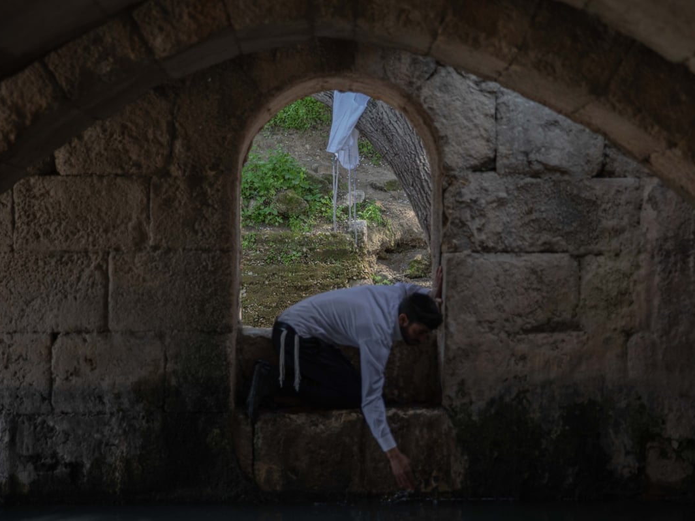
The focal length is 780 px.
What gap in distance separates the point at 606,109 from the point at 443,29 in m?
0.69

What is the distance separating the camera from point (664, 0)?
2.33 metres

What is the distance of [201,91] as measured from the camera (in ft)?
15.4

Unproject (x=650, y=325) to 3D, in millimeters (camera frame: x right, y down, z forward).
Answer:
(1886, 406, 4850)

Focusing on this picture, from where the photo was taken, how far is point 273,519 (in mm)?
4462

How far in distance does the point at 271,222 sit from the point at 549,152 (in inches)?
311

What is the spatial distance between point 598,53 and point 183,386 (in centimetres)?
312

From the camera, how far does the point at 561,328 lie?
4857mm

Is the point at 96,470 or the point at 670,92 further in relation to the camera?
the point at 96,470

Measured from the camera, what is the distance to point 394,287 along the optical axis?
16.0 ft

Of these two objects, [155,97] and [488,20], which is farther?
[155,97]

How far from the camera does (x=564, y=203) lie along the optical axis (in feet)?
15.9

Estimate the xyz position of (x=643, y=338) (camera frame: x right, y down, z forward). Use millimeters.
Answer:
(1839, 487, 4853)

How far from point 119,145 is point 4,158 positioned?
1670 mm

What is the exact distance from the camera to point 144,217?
473 centimetres

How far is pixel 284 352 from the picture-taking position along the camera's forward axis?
4.82 metres

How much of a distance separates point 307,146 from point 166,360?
1067cm

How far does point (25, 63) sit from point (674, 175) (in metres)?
2.56

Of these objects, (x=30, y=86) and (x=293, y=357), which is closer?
(x=30, y=86)

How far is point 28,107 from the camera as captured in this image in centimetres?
299

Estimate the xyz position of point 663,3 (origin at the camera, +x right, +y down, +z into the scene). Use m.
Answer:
(0.95, -0.77, 2.35)
